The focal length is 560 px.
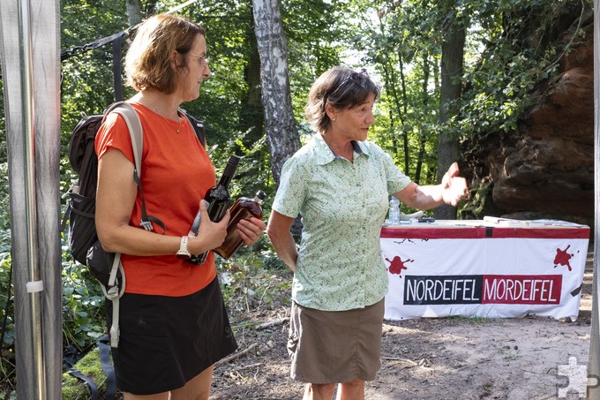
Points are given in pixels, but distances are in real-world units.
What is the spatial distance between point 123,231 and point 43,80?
531mm

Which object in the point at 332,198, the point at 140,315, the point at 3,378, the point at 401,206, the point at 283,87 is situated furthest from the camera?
the point at 401,206

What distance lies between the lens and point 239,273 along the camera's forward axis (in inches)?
252

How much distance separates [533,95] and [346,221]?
8.33 m

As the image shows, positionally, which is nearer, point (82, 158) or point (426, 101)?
point (82, 158)

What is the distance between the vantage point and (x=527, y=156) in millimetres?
10297

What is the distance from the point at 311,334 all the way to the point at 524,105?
7.19 meters

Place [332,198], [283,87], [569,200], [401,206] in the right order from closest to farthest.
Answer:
[332,198]
[283,87]
[569,200]
[401,206]

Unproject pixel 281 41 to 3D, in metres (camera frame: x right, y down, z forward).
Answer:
(-0.24, -2.03, 7.21)

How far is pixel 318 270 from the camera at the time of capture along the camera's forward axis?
2.57m

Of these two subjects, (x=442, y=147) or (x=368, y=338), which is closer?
(x=368, y=338)

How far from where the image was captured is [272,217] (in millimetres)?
2699

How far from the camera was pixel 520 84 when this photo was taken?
26.3 feet

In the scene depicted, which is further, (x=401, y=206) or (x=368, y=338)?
(x=401, y=206)

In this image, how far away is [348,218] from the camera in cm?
251

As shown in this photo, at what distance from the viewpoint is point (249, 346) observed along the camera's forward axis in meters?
4.67

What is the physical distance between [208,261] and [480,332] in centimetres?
385

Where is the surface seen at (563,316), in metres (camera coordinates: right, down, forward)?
(2.71, 1.20, 5.79)

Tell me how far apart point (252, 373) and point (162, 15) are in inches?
118

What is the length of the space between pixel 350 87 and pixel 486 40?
8.93 meters

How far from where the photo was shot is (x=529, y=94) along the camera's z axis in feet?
32.0

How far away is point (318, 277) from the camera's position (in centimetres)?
257

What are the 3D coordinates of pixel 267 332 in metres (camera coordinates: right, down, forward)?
(-0.29, 1.18, 5.00)
